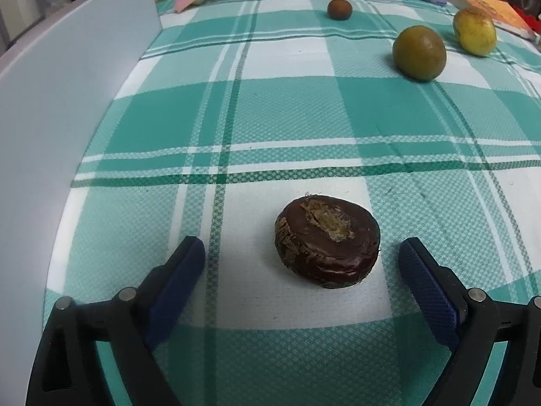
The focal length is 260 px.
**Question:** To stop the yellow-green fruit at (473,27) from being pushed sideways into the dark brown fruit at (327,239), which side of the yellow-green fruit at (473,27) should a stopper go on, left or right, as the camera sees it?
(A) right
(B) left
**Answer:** (B) left

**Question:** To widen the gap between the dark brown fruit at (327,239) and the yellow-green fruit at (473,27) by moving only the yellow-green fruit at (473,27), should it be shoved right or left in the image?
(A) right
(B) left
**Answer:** (A) right

